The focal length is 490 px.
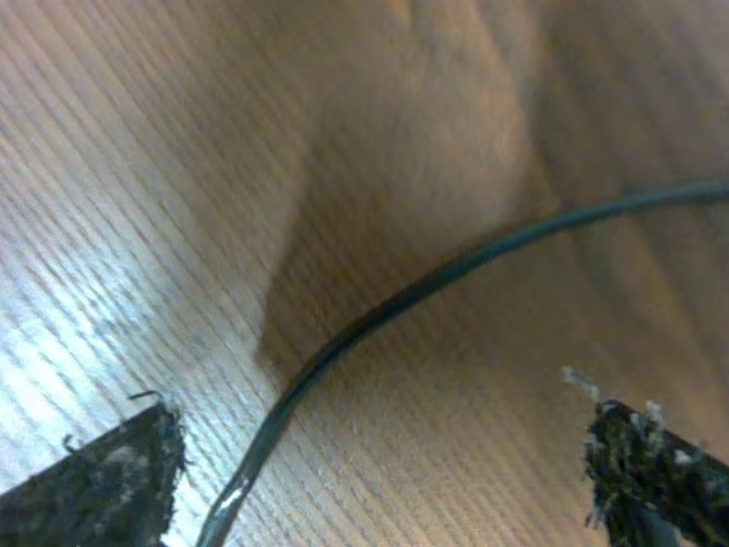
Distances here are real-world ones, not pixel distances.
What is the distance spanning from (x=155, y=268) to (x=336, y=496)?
0.254 ft

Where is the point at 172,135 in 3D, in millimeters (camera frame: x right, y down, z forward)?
(-50, -36, 128)

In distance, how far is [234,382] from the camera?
0.131 m

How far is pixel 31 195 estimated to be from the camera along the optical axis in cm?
12.6

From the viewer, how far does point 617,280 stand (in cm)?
13.6

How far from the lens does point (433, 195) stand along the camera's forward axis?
132 mm

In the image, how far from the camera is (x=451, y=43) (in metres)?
0.131

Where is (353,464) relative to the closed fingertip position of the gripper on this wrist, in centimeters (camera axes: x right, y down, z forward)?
(-0.5, 1.7, 3.9)

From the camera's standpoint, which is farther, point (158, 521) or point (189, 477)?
point (189, 477)

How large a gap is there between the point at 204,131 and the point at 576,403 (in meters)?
0.125

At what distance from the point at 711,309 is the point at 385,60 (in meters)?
0.116

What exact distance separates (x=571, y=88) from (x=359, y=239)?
0.072 m

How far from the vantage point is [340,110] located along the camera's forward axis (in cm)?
13.0

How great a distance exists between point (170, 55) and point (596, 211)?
0.121m

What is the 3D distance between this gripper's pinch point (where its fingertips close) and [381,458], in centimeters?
4.2

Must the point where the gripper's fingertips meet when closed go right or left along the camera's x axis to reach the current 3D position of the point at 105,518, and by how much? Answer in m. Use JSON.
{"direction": "left", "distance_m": 0.045}

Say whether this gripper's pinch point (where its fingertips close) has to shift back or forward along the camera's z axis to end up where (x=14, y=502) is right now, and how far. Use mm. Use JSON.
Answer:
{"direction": "back", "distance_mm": 29}

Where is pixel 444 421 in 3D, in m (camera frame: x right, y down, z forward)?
(0.022, 0.041, 0.135)

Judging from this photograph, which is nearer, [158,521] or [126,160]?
[158,521]

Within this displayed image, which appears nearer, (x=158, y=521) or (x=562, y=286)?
(x=158, y=521)

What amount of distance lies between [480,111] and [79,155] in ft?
0.346

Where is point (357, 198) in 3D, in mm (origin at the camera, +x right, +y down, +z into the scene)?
(-2, -20, 131)

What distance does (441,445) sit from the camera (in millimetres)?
135

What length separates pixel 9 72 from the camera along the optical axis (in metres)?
0.125

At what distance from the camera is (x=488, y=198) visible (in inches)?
5.24
